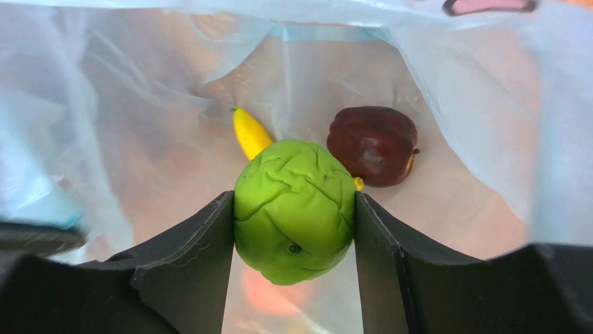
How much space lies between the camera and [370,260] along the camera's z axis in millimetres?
101

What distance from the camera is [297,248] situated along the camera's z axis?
4.79 inches

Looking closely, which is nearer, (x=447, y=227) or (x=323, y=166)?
(x=323, y=166)

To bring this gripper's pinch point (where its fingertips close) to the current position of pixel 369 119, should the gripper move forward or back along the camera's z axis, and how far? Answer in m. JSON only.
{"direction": "forward", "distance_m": 0.115}

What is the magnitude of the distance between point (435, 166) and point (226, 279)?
0.792 ft

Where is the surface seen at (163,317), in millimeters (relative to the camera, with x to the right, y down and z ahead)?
(-29, 34, 67)

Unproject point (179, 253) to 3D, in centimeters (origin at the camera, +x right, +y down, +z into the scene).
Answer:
(-2.9, 2.3, 7.7)

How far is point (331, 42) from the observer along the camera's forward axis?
13.26 inches

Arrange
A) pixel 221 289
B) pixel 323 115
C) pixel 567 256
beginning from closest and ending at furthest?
1. pixel 567 256
2. pixel 221 289
3. pixel 323 115

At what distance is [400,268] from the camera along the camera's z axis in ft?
0.240

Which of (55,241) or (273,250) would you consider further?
(55,241)

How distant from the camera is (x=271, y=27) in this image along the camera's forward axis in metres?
0.349

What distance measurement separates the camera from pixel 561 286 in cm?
3.3

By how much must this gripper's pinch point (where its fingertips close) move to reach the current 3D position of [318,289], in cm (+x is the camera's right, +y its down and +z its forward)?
(2.4, 9.5, 12.2)

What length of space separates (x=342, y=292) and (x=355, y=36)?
0.264 metres

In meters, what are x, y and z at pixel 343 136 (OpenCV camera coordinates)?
(0.048, -0.028, 0.282)

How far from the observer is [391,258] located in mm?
79

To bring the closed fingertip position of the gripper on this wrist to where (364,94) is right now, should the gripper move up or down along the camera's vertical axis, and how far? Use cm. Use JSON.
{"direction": "up", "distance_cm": 9.3}

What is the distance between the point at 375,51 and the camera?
0.319 metres

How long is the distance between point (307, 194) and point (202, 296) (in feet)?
0.176

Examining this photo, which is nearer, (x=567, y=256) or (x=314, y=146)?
(x=567, y=256)

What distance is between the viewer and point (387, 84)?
310 millimetres

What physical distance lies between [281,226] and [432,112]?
23.7 centimetres

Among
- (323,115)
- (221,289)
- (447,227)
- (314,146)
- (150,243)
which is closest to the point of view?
(150,243)

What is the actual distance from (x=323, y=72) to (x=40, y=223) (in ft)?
0.942

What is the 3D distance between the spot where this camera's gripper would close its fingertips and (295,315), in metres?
0.170

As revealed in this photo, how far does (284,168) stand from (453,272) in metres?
0.088
